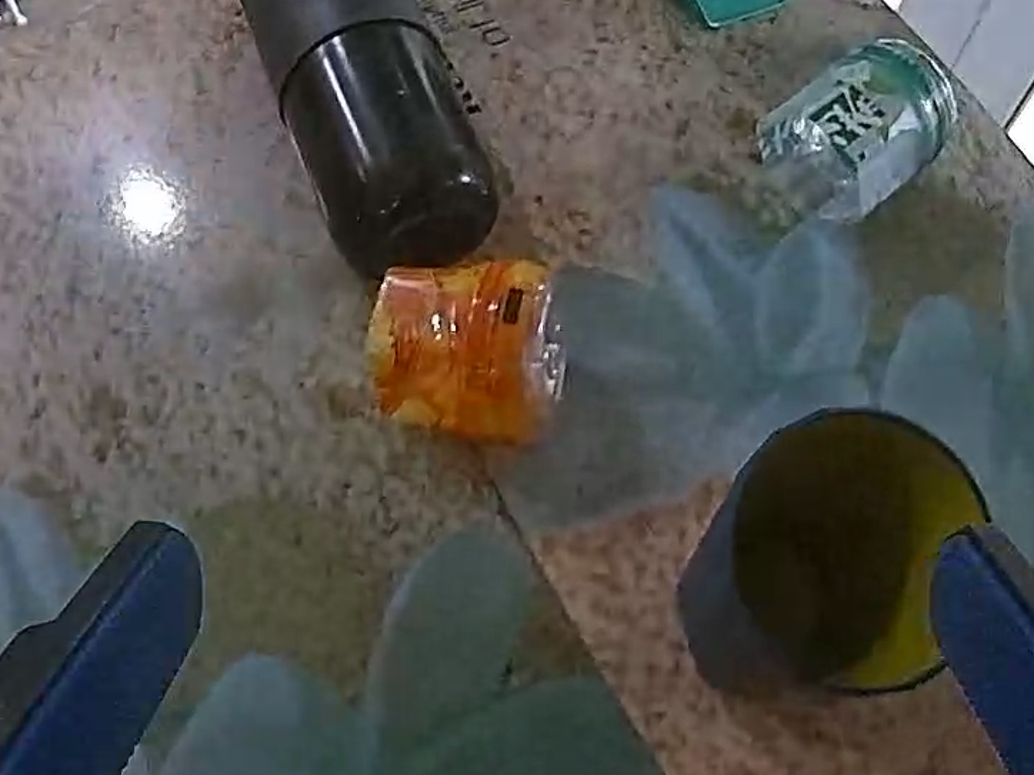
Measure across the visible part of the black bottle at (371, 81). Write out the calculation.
True size ~ 7.0 cm
Endpoints: (283, 117), (442, 53)
Apparent size = sqrt((442 - 283)**2 + (117 - 53)**2) = 171 px
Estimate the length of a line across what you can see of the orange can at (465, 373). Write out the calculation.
True size ~ 5.8 cm
Endpoints: (465, 266), (465, 437)
Apparent size = 437 - 266 = 171 px
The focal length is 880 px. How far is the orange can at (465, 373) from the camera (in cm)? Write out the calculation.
Depth = focal length * true size / apparent size = 880 * 5.8 / 171 = 29.8 cm
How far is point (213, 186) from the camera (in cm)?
38.0
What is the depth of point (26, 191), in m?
0.37
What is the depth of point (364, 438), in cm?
32.8
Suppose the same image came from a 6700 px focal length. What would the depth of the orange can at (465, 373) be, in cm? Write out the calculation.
Depth = focal length * true size / apparent size = 6700 * 5.8 / 171 = 227.3 cm
